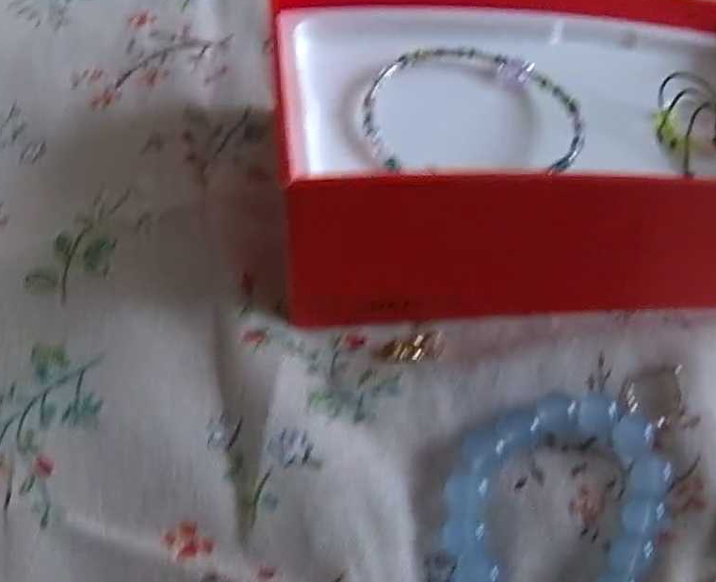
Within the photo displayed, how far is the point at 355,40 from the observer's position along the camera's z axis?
19.9 centimetres

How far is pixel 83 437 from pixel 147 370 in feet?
0.079

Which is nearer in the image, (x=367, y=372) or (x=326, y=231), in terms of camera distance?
(x=326, y=231)

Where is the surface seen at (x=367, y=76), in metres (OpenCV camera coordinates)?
(0.003, -0.062, 0.192)

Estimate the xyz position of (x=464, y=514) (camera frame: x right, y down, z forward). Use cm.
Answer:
(2.7, 5.4, 16.0)

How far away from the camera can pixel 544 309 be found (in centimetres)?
18.9

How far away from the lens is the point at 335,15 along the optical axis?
0.202 meters

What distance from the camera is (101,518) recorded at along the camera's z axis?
0.149 metres

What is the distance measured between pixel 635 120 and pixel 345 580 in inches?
6.16

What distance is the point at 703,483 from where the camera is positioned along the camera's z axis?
165 mm

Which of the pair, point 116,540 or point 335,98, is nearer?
point 116,540

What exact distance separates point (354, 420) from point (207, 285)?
55mm

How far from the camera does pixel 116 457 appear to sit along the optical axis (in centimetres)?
15.8

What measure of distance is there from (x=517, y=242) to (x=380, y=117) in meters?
0.051

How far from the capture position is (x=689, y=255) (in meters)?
0.173

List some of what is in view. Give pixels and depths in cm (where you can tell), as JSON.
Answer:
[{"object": "thin beaded bracelet", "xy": [471, 110]}, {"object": "red box", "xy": [555, 248], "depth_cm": 16.7}, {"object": "blue bead bracelet", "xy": [547, 531]}]

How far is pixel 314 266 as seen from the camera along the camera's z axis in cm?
16.5

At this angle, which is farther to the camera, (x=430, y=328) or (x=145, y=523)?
(x=430, y=328)
